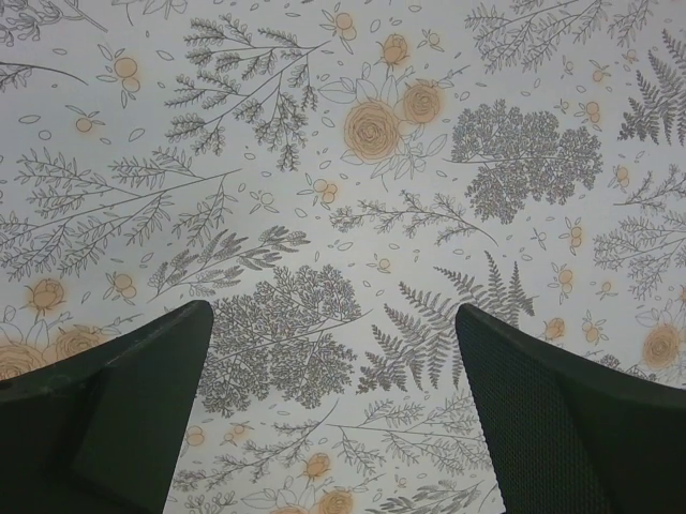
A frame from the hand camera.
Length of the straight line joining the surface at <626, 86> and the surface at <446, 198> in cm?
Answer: 17 cm.
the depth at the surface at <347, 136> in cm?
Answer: 28 cm.
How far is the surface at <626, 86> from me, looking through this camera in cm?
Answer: 32 cm.
